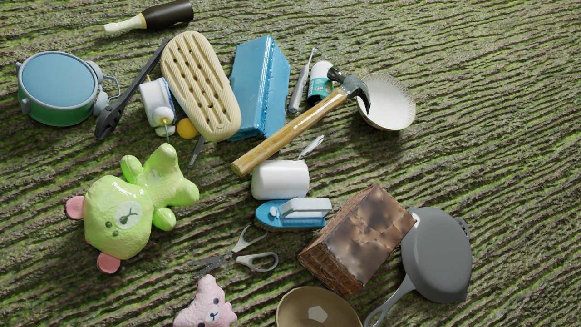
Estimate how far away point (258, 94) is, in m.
0.830
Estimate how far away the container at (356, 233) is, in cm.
77.3
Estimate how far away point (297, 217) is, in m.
0.740
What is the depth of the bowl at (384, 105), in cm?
94.0
